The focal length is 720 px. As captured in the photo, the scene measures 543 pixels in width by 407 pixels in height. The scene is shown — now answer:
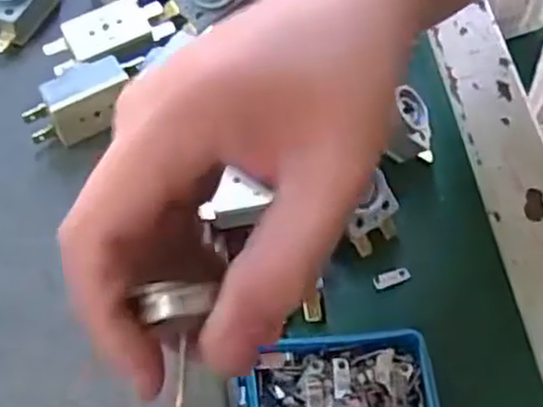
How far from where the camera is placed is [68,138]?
1.056ft

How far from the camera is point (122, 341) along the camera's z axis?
17.4cm

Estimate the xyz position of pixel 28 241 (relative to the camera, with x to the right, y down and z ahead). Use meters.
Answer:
(-0.102, 0.016, 0.298)

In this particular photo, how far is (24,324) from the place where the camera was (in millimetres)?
284

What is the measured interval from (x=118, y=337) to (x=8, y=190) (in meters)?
0.166

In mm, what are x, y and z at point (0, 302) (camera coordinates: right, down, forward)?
(-110, 39, 287)

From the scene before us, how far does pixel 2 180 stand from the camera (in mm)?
317

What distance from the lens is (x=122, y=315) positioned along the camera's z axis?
175 mm

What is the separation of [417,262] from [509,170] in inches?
2.52

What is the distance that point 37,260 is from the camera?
0.964ft

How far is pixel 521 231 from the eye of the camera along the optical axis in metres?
0.340

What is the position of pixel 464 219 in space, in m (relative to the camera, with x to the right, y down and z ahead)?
(0.092, 0.007, 0.353)

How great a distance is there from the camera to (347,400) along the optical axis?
11.36 inches

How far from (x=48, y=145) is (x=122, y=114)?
155 mm

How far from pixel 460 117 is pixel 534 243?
2.98 inches

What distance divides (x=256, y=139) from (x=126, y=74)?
0.499ft

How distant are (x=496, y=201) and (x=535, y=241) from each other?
0.025m

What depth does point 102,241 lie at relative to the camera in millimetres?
172
